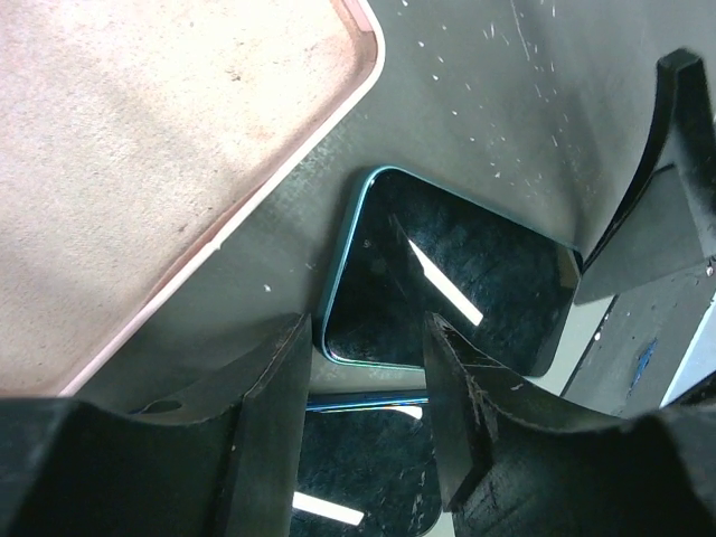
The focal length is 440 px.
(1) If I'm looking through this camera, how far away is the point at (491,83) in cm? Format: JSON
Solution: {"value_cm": 17.8}
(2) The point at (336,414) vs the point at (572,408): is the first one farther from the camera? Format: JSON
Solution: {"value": true}
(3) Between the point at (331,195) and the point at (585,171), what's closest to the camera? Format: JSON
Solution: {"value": "point at (331,195)"}
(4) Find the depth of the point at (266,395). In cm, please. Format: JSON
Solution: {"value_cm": 8.4}
